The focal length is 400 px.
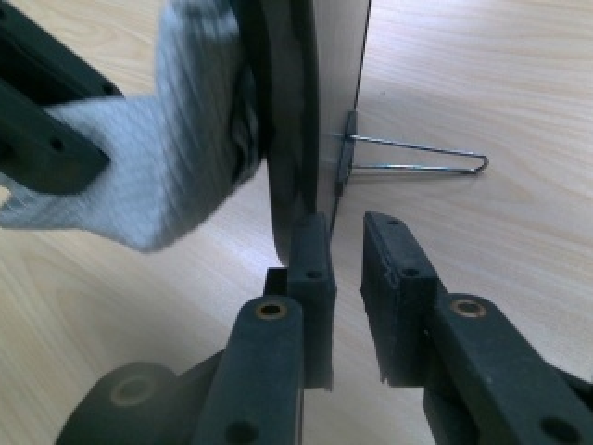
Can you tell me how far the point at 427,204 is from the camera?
8.05 inches

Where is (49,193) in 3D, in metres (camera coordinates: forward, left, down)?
(0.108, 0.065, -0.008)

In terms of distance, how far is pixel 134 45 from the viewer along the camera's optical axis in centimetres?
35.9

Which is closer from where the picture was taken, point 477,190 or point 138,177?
point 138,177

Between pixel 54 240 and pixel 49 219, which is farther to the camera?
pixel 54 240

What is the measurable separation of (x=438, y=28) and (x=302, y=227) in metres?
0.252

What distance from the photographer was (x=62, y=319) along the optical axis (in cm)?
21.3

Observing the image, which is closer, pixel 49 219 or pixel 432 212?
pixel 49 219

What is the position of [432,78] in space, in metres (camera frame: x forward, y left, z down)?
(0.254, -0.087, -0.092)

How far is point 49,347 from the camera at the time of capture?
0.206 m

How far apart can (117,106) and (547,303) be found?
0.174 meters

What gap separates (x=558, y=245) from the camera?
17.7 cm

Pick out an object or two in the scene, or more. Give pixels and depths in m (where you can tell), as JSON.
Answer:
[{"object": "cloth", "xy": [158, 177], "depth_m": 0.088}, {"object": "plaque", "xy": [291, 121], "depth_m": 0.092}, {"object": "thin wire stand", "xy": [417, 156]}]

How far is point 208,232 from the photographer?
0.224 meters

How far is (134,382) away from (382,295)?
50mm

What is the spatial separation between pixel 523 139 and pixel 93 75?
8.11 inches

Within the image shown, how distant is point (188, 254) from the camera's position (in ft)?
0.717

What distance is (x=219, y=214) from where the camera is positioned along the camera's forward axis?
0.230 m
